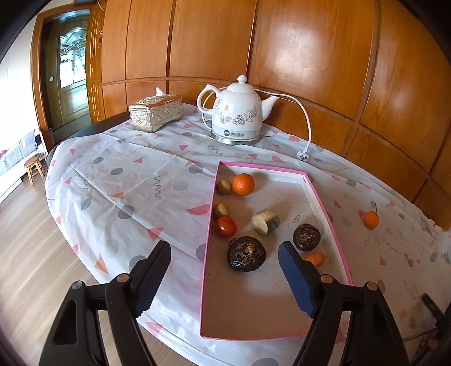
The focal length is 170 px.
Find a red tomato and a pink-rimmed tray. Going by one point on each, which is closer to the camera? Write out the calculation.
Red tomato: pixel (224, 225), depth ≈ 22.3 cm
Pink-rimmed tray: pixel (254, 305), depth ≈ 16.5 cm
Depths: 16.5 < 22.3
Closer to the camera: pink-rimmed tray
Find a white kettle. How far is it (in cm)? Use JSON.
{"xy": [238, 113], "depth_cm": 40.7}
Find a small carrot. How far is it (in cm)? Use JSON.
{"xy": [317, 258], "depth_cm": 19.4}
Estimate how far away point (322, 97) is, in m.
0.40
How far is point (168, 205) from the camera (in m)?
0.27
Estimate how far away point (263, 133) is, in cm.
52.8
